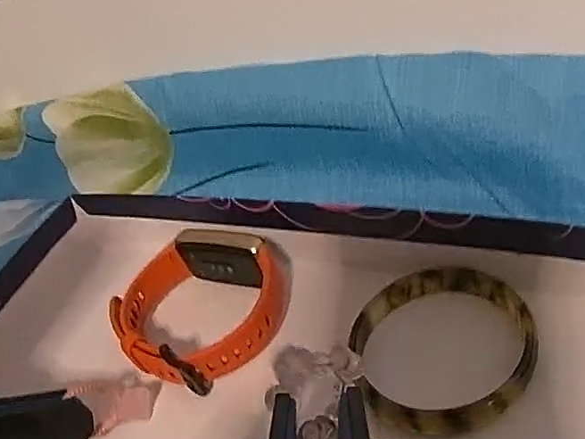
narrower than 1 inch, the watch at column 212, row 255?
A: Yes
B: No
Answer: B: No
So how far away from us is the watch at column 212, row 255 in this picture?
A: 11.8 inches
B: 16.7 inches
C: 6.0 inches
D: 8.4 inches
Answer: D: 8.4 inches
